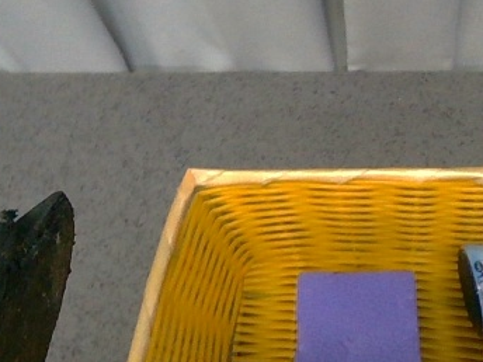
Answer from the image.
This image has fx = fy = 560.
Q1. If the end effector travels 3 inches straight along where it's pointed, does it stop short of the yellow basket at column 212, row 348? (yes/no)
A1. Yes.

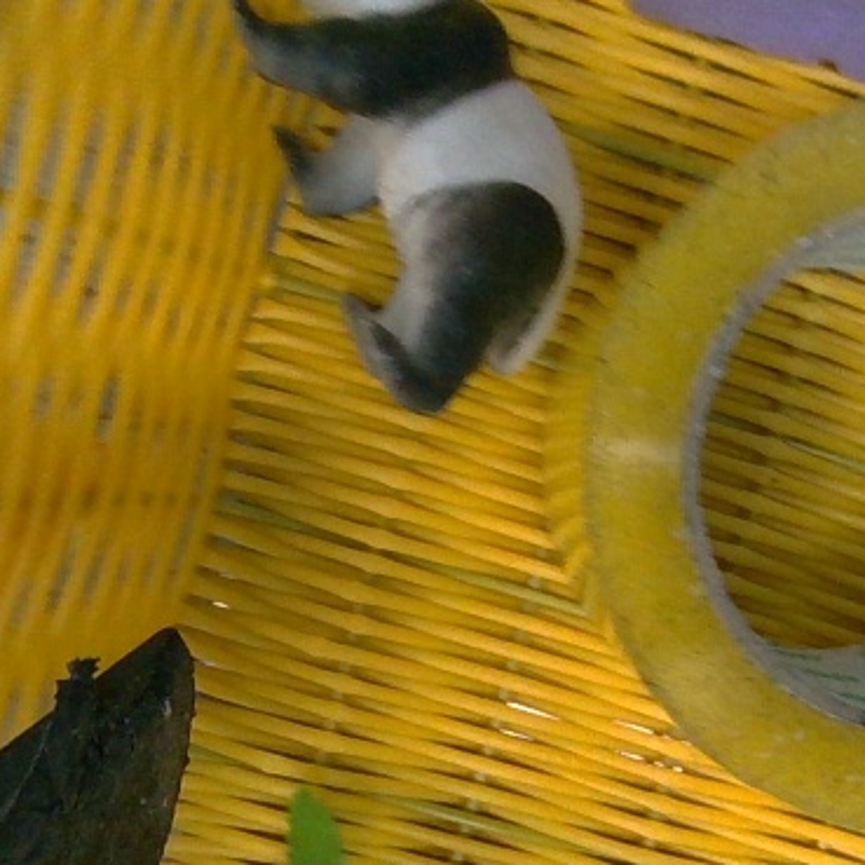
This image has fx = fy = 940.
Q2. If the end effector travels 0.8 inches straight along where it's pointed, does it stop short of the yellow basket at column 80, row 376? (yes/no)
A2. Yes.

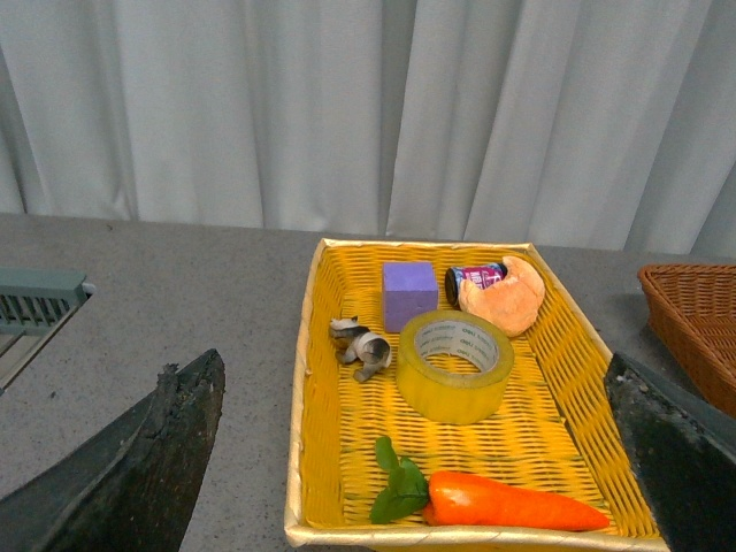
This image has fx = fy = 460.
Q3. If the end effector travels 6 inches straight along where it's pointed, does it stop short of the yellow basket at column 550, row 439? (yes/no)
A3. Yes.

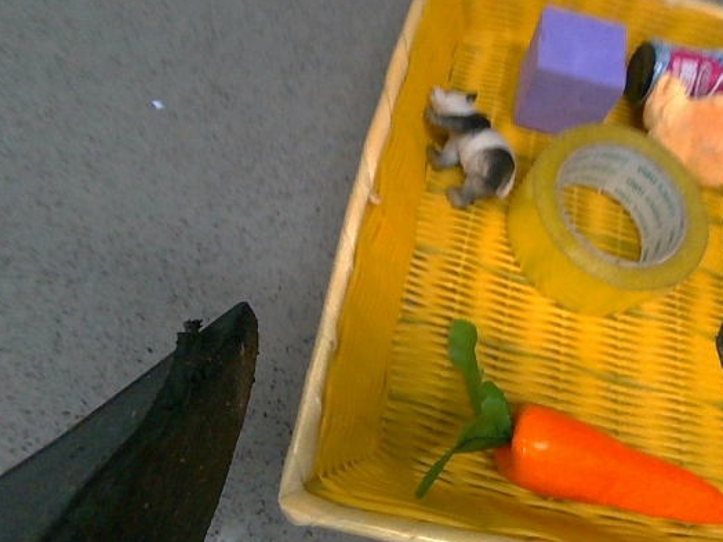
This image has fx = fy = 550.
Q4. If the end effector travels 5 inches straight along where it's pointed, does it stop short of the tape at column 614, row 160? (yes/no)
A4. Yes.

